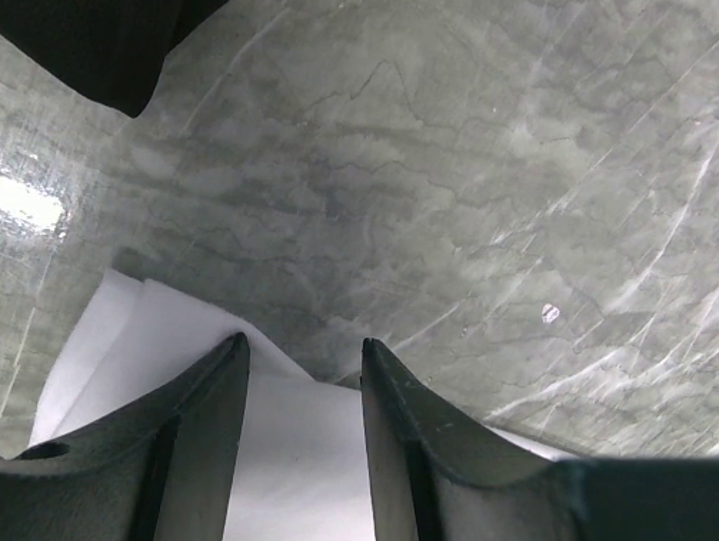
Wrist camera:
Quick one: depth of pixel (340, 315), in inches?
About 6.2 in
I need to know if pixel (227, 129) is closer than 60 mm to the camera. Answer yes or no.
No
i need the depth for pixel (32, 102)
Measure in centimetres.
About 11.2 cm
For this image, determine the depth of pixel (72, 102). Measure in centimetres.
About 11.4 cm
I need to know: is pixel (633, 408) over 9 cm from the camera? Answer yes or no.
Yes
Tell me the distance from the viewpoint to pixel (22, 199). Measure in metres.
About 0.119 m
